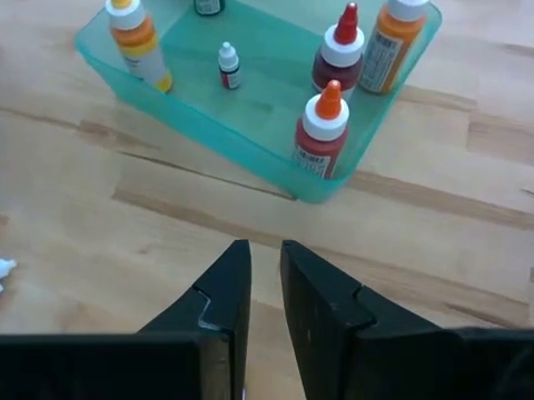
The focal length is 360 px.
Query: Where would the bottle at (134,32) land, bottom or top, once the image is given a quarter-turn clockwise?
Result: top
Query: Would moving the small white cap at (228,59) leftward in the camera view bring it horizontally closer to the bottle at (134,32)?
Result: yes
